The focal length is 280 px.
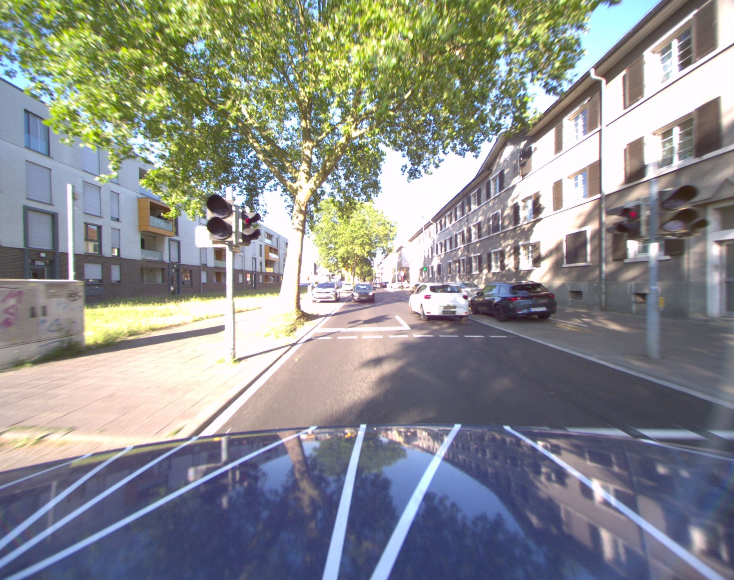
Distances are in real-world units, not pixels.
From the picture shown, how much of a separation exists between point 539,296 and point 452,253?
22.6 meters

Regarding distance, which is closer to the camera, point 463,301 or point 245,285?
point 463,301

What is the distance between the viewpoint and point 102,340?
6.67 metres

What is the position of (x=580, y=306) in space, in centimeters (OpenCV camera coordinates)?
(968, 72, 1274)

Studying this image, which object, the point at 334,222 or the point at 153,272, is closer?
the point at 153,272

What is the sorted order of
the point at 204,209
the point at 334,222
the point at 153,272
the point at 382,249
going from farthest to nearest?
the point at 382,249
the point at 334,222
the point at 153,272
the point at 204,209

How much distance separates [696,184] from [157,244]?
3584 cm

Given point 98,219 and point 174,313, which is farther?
point 98,219

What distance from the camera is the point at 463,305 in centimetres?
954

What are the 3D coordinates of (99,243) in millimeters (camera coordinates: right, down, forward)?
(-20154, -3494, 20790)

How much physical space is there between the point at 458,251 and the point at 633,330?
21586 mm

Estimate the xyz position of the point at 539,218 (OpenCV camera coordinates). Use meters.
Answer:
(9.61, -3.98, 15.57)

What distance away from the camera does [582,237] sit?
12597 mm

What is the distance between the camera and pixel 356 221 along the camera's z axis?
4857cm

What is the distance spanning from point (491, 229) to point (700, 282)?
13.9 m

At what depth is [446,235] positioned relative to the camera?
33.0 meters

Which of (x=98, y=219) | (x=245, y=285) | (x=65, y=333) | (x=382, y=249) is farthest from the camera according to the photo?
(x=382, y=249)

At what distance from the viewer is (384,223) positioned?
51.9 m

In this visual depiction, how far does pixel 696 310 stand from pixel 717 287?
80 cm

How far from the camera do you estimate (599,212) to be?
11637 mm

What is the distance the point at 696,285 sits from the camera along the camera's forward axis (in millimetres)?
8450

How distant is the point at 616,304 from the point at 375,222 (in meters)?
45.2

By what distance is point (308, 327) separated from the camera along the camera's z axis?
396 inches
